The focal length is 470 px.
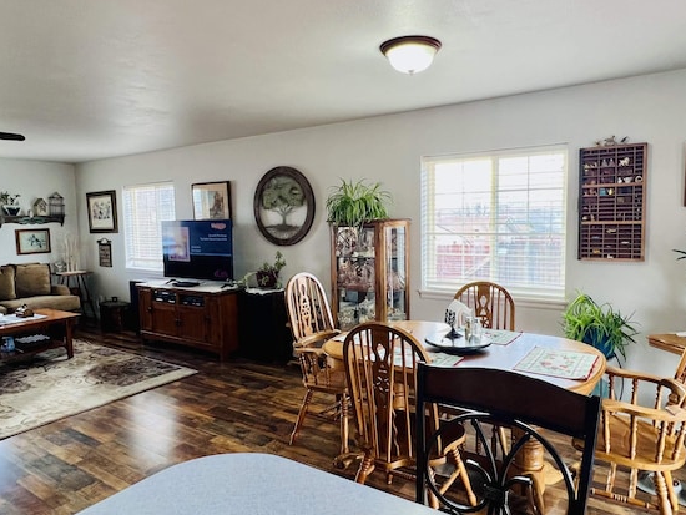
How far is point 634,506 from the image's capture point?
2338 mm

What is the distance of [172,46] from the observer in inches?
101

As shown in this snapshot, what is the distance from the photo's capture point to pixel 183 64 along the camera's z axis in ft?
9.37

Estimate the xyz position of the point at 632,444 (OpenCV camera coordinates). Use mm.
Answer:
(1192, 768, 1885)

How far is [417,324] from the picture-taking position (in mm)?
3103

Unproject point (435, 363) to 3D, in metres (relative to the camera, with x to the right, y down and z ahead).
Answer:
(0.46, 0.52, 2.29)

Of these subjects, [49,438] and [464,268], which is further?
[464,268]

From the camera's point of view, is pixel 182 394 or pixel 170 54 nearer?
pixel 170 54

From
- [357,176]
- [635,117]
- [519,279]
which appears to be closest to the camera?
[635,117]

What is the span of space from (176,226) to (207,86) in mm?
2796

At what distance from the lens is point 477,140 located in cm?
384

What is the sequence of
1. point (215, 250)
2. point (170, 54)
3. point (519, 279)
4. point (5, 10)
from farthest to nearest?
point (215, 250) → point (519, 279) → point (170, 54) → point (5, 10)

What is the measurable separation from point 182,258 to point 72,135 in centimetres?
177

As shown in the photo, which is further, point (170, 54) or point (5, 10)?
point (170, 54)

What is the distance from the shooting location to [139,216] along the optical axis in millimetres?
6744

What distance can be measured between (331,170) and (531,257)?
2.12 m

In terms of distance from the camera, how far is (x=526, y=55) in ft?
8.98

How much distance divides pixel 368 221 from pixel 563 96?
1.75m

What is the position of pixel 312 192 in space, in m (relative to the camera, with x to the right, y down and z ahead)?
(-0.32, -0.68, 4.87)

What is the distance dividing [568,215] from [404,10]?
7.04 feet

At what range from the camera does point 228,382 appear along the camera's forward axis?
4367 millimetres

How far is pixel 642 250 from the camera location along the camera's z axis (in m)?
3.21

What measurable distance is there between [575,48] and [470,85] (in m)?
0.83
